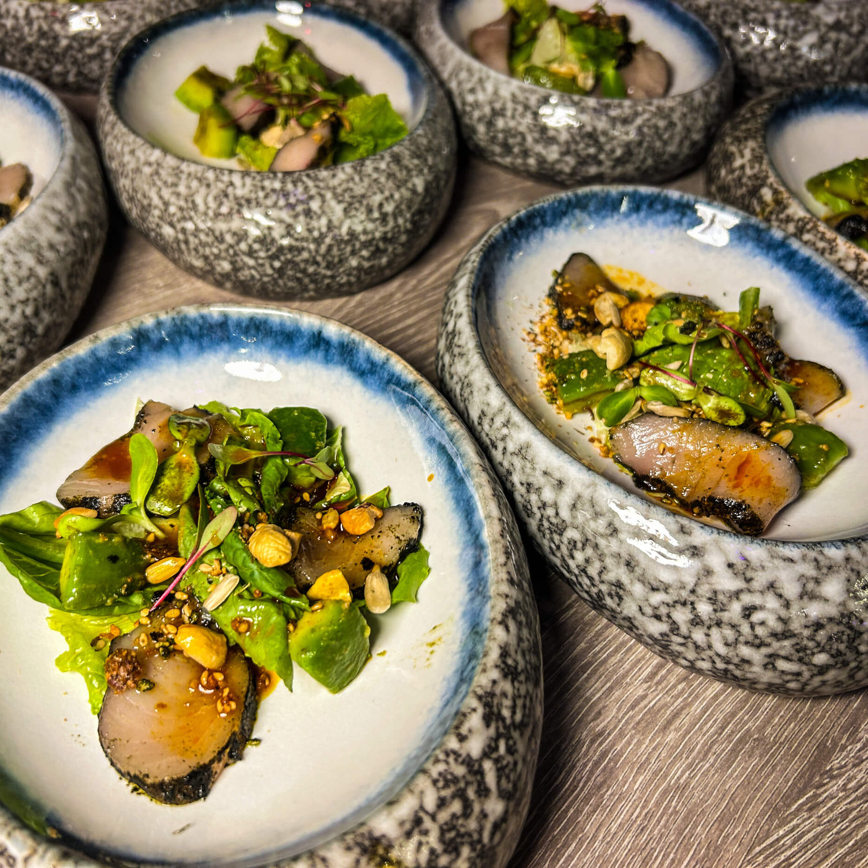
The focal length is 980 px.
Input: How wide do my fingers need to spread to hold the plated salad portion at pixel <209, 577>?
[a] 0.098 meters
[b] 0.062 meters
Output: a
Input: Please work out how wide the green vegetable cube at pixel <331, 644> is.
[a] 0.012 meters
[b] 0.003 meters
[c] 0.022 meters
[d] 0.006 meters
Output: c
